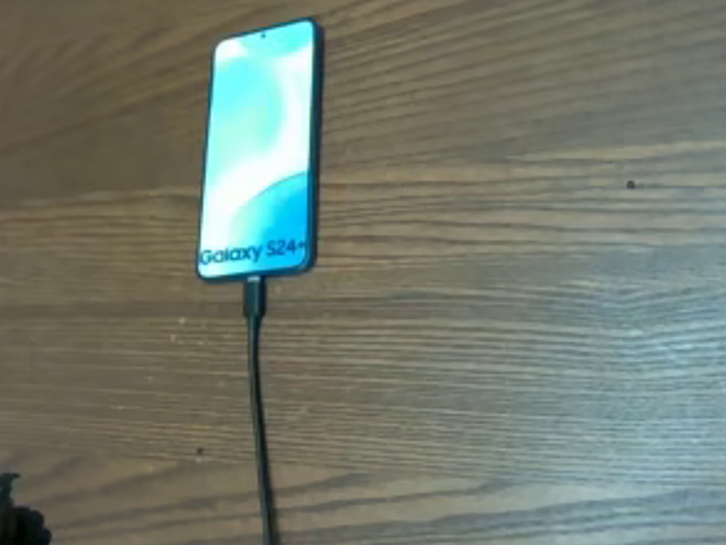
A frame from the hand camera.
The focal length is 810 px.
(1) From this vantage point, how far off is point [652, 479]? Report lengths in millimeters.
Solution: 350 millimeters
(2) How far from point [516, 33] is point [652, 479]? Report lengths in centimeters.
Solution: 24.1 centimeters
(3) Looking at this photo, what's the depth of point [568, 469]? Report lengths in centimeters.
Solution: 36.7 centimeters
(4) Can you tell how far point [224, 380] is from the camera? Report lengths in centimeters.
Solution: 45.8 centimeters
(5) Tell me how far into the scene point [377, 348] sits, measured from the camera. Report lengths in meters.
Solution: 0.422 meters
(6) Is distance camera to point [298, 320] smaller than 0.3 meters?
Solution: no
